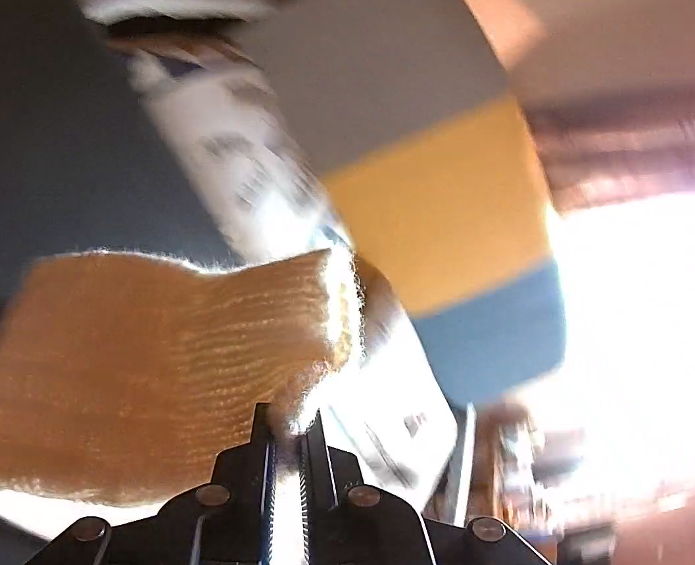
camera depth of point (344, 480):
8.6 centimetres
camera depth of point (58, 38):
22.6 centimetres
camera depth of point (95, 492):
11.9 centimetres
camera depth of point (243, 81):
58.5 centimetres
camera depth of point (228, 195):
53.4 centimetres
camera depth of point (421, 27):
68.8 centimetres
